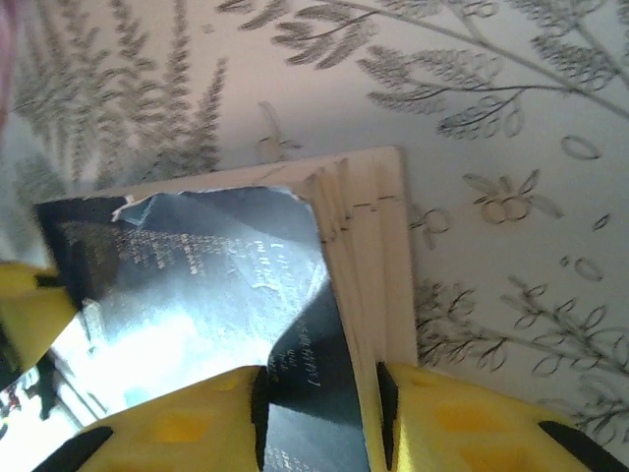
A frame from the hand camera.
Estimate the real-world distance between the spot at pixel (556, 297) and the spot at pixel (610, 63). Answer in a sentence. The estimated distance from the spot at pixel (610, 63) to the spot at pixel (556, 297) is 1.8in.
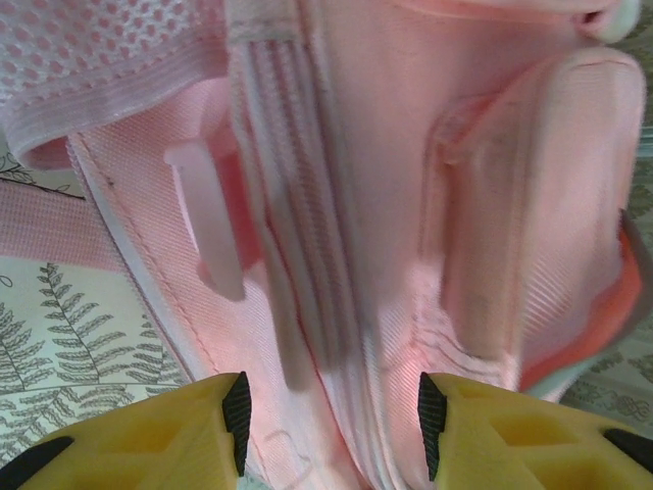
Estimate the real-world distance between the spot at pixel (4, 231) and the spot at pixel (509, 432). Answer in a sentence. The estimated distance from the spot at pixel (509, 432) to the spot at pixel (4, 231) is 6.5in.
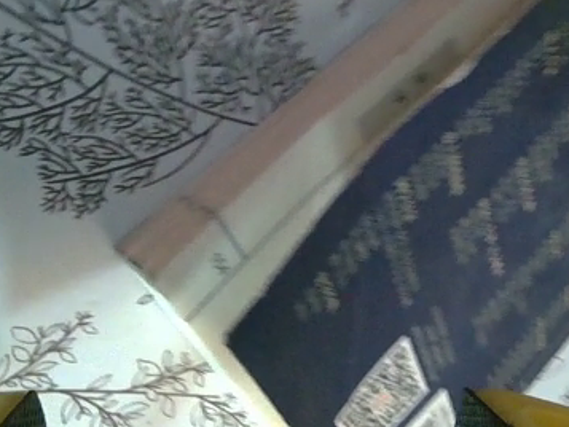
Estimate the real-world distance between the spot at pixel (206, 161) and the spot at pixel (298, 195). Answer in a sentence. The estimated distance from the spot at pixel (298, 195) to the spot at pixel (206, 161) is 0.7in.
